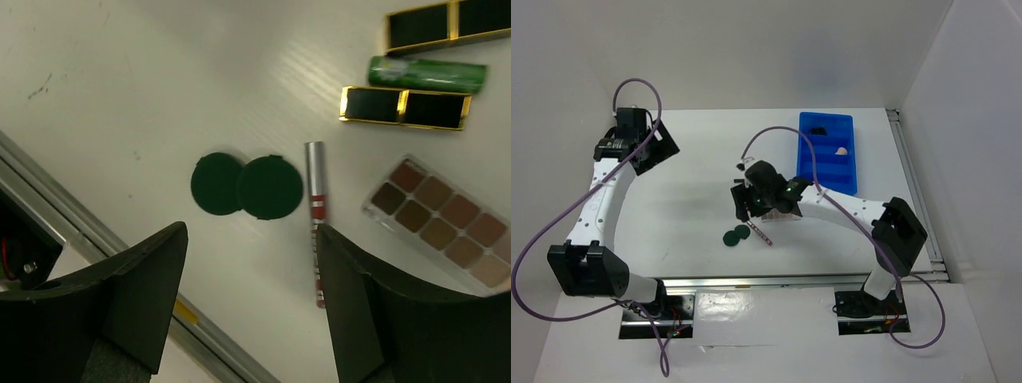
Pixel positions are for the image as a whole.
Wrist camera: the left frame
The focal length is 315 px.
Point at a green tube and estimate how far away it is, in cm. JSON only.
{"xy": [427, 73], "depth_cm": 19.1}
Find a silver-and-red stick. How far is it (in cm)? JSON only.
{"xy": [318, 202], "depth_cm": 23.6}
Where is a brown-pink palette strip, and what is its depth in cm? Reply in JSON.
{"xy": [439, 219], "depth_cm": 21.6}
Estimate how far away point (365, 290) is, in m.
0.078
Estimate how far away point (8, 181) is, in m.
0.331
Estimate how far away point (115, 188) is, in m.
0.299
